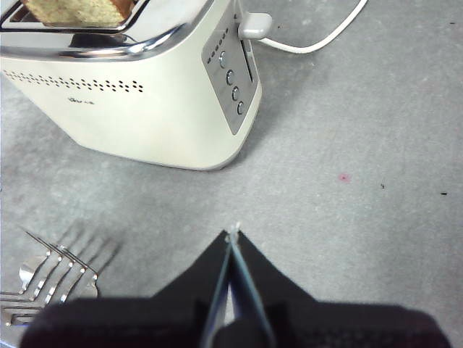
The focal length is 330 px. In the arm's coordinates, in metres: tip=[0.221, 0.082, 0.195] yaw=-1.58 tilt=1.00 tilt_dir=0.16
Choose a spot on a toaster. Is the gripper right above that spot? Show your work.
Toaster: at (131, 109)
Spot straight below the gripper: (286, 324)
Gap right in the picture ≈ -0.113 m
Gap up in the picture ≈ 0.159 m
Picture right, in the arm's axes = (cos(yaw), sin(yaw)) = (cos(-1.58), sin(-1.58)) = (-0.009, -1.000)
Picture up, in the arm's axes = (-sin(yaw), cos(yaw)) = (1.000, -0.009)
Move = gap right * picture right + gap up * picture up = -0.113 * (-0.009, -1.000) + 0.159 * (1.000, -0.009) = (0.160, 0.112) m
Goal = tip + move = (0.221, 0.082) + (0.160, 0.112) = (0.381, 0.194) m
Distance to move = sqrt(0.160^2 + 0.112^2) = 0.195 m
Lined up (within 0.02 m)? 0.195 >= 0.02, so no
